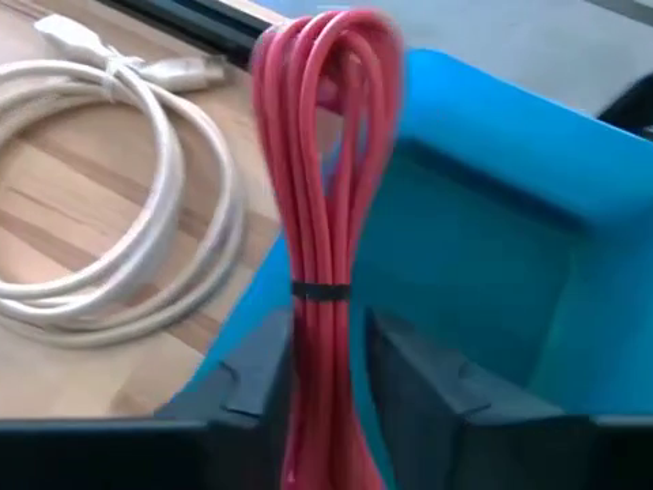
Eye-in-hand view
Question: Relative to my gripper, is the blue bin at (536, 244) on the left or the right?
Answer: right

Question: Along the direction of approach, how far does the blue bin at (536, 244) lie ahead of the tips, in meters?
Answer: 0.10

